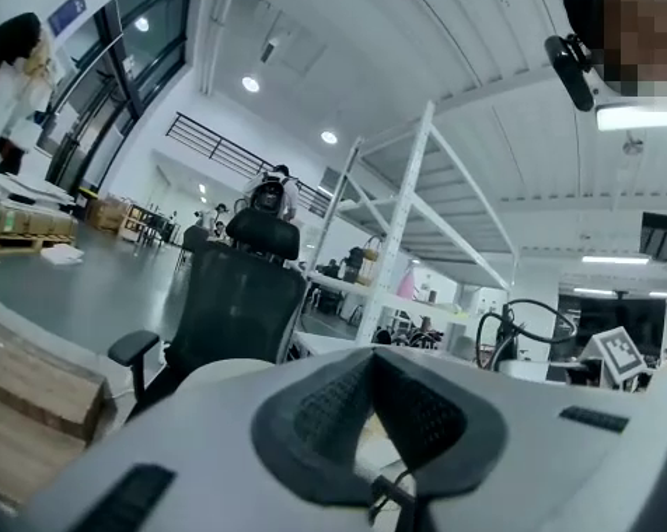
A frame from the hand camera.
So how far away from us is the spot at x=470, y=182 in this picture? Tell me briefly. Looks like 1.04 m.
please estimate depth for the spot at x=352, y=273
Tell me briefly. 1.06 m or so.
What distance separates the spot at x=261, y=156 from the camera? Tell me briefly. 6.01 m or so.
